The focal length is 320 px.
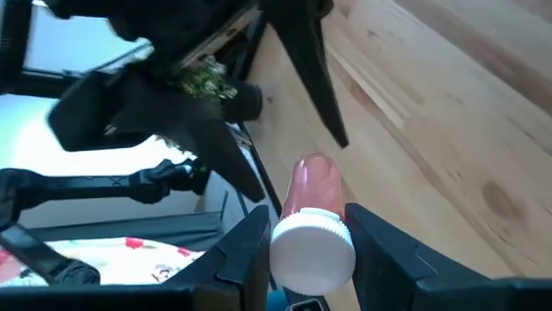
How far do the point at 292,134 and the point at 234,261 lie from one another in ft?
1.36

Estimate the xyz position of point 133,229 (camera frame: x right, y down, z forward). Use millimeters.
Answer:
(-1151, 597, 2569)

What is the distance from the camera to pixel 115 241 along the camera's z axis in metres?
2.41

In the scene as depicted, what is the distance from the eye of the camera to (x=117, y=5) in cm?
13.4

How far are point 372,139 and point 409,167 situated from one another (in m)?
0.06

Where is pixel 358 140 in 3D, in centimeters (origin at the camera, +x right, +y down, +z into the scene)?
(9.4, -1.7, 36.3)

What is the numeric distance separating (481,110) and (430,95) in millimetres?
48

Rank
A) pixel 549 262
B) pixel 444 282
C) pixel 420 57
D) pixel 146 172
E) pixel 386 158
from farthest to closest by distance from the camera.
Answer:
pixel 146 172 > pixel 386 158 > pixel 420 57 > pixel 549 262 > pixel 444 282

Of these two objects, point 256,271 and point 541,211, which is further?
point 541,211

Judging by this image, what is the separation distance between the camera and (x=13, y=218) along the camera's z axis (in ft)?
1.82

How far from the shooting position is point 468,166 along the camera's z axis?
25.7 centimetres

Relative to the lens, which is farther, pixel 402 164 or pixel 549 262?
pixel 402 164

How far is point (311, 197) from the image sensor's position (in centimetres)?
10.4

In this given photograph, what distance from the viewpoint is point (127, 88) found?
0.538 ft

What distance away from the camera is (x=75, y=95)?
15.9cm

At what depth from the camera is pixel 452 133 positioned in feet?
0.88

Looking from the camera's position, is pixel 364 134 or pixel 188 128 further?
pixel 364 134

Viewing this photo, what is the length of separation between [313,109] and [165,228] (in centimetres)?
253.7

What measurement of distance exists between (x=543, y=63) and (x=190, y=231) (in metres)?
2.79

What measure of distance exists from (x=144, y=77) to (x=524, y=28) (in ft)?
0.85

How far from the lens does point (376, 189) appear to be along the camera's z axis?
0.34 meters

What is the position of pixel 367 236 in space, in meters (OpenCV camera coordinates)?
(0.023, 0.021, 0.081)

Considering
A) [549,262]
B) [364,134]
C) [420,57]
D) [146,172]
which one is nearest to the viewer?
[549,262]
